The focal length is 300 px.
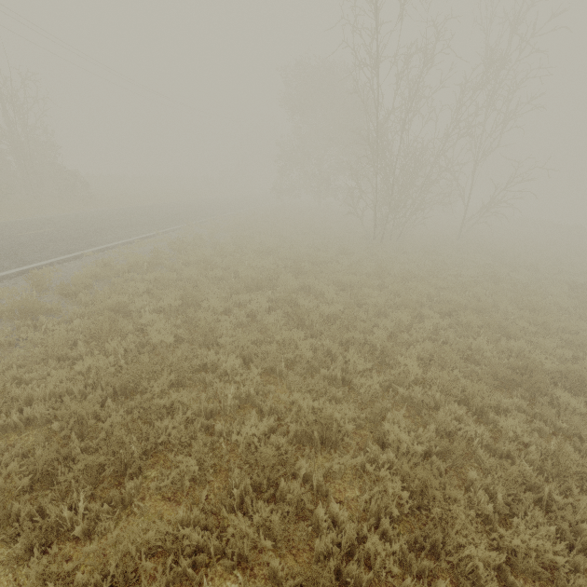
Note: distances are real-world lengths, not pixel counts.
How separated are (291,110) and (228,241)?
68.5 feet

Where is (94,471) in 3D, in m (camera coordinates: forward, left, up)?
(3.68, 2.46, -2.20)

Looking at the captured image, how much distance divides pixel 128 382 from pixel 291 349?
313cm

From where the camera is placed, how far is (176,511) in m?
3.58

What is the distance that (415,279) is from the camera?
12.4m

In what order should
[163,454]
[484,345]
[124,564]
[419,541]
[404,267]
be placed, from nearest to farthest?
[124,564] → [419,541] → [163,454] → [484,345] → [404,267]

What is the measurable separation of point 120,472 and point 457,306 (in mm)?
9285

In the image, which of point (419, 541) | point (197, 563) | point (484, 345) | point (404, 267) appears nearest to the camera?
point (197, 563)

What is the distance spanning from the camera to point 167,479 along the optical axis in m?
3.83

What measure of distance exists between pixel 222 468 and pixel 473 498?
10.9 ft

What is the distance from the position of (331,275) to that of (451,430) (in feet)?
25.4

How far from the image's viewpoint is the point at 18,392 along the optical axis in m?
4.66

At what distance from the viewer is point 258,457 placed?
3723mm

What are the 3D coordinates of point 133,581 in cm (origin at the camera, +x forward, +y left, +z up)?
(284, 152, -275)

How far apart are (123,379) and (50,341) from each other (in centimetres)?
220

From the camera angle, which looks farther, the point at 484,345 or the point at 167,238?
the point at 167,238

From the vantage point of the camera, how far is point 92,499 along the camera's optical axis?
3616 mm

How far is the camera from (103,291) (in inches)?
327

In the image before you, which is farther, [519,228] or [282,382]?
[519,228]

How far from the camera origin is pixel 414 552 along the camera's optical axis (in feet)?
11.1

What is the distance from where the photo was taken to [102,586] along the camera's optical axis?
2696 millimetres

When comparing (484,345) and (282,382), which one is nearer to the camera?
(282,382)
